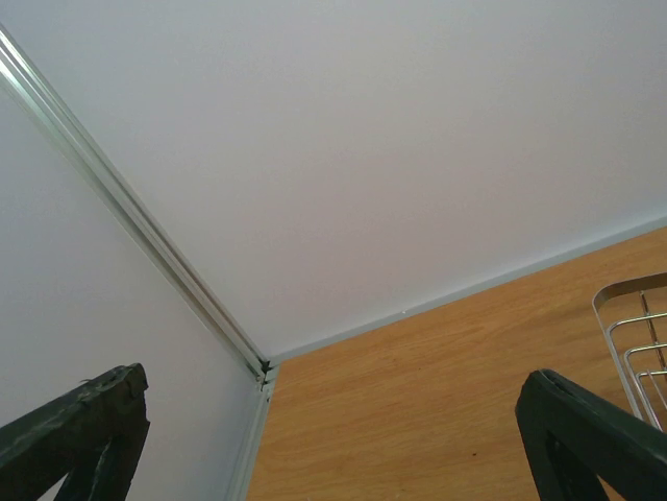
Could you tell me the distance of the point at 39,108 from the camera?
1.594ft

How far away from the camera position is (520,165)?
0.495 m

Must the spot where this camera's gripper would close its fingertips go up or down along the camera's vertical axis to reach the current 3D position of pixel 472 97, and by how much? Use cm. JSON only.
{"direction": "up", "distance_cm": 20.3}

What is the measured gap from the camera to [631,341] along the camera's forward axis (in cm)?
39.2

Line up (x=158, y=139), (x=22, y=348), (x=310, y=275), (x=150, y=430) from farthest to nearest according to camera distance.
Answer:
(x=310, y=275)
(x=158, y=139)
(x=150, y=430)
(x=22, y=348)

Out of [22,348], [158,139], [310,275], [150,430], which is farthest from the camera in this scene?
[310,275]

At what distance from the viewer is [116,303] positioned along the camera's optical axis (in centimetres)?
49.0

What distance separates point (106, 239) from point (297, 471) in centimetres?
36.5

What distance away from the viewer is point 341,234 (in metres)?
0.565

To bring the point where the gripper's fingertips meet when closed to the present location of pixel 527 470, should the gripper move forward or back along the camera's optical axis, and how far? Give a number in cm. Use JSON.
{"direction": "forward", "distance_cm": 24.8}

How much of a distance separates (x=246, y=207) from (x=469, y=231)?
0.992ft

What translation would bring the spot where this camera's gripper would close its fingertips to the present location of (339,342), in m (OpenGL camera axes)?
(0.013, -0.111, -0.523)

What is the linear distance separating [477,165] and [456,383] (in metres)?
0.259

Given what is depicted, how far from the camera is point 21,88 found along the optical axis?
0.474m

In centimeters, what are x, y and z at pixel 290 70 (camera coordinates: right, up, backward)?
(-4.5, 20.0, -46.1)

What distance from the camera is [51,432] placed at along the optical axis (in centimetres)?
6.4

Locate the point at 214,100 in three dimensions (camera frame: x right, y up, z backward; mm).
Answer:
(-139, 175, -485)

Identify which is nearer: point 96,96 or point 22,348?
point 22,348

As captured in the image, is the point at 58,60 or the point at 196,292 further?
the point at 196,292

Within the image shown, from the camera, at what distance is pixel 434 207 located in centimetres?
53.3

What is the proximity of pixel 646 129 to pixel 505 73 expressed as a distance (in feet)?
0.587

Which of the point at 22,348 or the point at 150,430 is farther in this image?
the point at 150,430

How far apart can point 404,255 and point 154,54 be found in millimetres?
399

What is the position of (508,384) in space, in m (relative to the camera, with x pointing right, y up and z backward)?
(0.184, -0.142, -0.420)

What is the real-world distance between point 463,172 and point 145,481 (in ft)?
1.664

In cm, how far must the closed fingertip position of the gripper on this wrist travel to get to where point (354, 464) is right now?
39.0

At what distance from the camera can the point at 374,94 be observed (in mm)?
467
